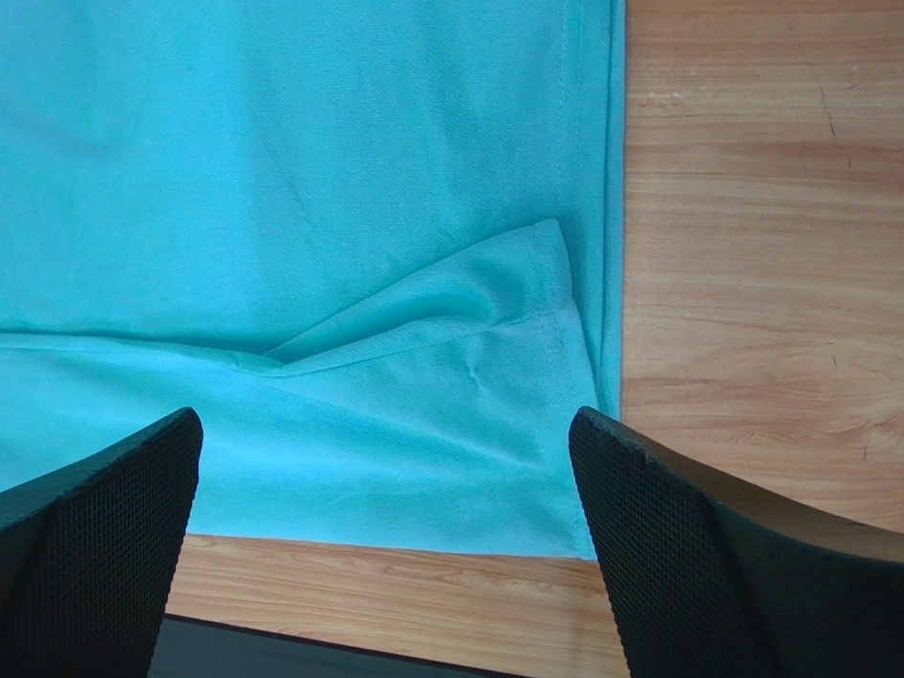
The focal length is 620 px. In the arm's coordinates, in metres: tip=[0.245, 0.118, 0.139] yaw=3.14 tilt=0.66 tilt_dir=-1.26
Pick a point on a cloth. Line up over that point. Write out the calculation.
Cloth: at (242, 209)
Spot straight below the gripper: (457, 312)
Gap right in the picture: about -0.099 m
Gap up in the picture: about 0.043 m
Picture right, in the arm's axes = (cos(yaw), sin(yaw)) = (cos(3.14), sin(3.14)) = (-1.000, 0.002)
Picture up, in the arm's axes = (-sin(yaw), cos(yaw)) = (-0.002, -1.000)
Move = gap right * picture right + gap up * picture up = -0.099 * (-1.000, 0.002) + 0.043 * (-0.002, -1.000) = (0.099, -0.043) m
New position = tip + move = (0.245, 0.118) + (0.099, -0.043) = (0.344, 0.075) m
Distance to move = sqrt(0.099^2 + (-0.043)^2) = 0.108 m
Lined up before the move (within 0.02 m)? 0.108 >= 0.02, so no
